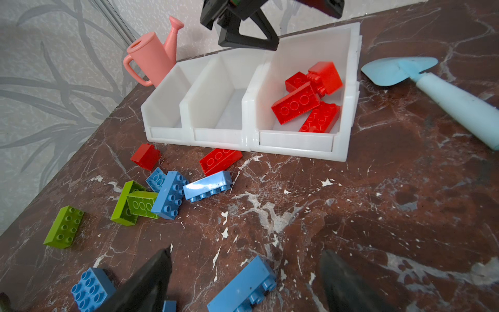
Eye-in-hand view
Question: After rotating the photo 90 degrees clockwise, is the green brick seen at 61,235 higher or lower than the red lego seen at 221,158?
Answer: higher

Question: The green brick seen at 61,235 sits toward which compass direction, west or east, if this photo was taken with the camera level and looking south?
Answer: east

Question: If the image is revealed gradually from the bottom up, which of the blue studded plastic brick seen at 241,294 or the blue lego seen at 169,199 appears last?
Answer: the blue lego

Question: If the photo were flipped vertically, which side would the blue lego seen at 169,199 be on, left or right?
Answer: left

